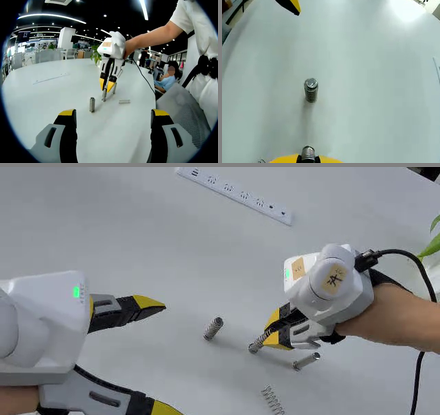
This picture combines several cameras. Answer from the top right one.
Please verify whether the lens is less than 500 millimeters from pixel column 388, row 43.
Yes.
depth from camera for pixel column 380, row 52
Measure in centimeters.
About 24.2 centimeters.
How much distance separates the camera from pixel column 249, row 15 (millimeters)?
About 239 millimeters.
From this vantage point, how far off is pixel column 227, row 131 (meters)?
About 0.136 meters.
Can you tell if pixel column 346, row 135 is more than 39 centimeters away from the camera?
No.
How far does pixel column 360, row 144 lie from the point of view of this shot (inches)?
About 6.6 inches.
